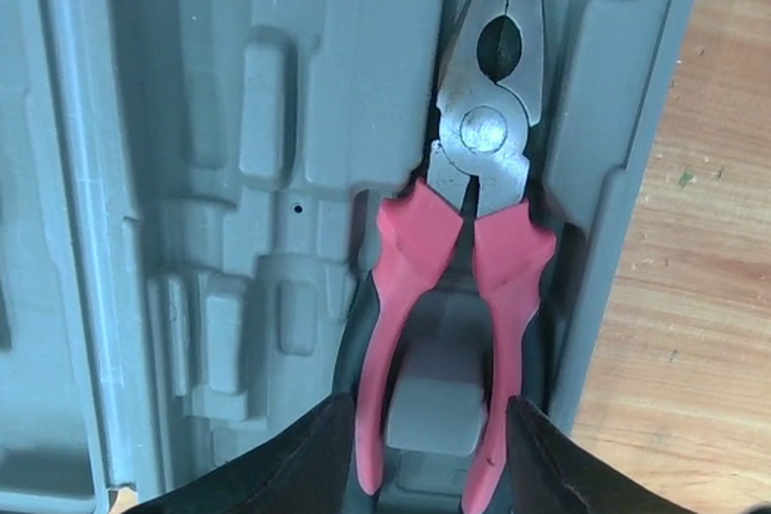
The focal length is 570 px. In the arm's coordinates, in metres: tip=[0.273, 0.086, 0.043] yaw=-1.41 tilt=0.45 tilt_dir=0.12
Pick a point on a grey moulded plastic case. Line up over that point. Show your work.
Grey moulded plastic case: pixel (200, 144)
Where the gripper would land: (428, 387)
Error right in the image ≈ -0.057 m
Error up in the image ≈ 0.064 m
Image right, in the arm's axes = (cos(yaw), sin(yaw)) = (cos(-1.41), sin(-1.41)) = (0.160, -0.987)
Image up, in the arm's axes = (-sin(yaw), cos(yaw)) = (0.987, 0.160)
Move = error right * image right + error up * image up = -0.057 * (0.160, -0.987) + 0.064 * (0.987, 0.160) = (0.054, 0.066) m
New position = tip + move = (0.273, 0.086) + (0.054, 0.066) = (0.327, 0.152) m
Distance to move = sqrt(0.054^2 + 0.066^2) = 0.085 m
Lined up before the move (within 0.02 m)? 0.085 >= 0.02, so no
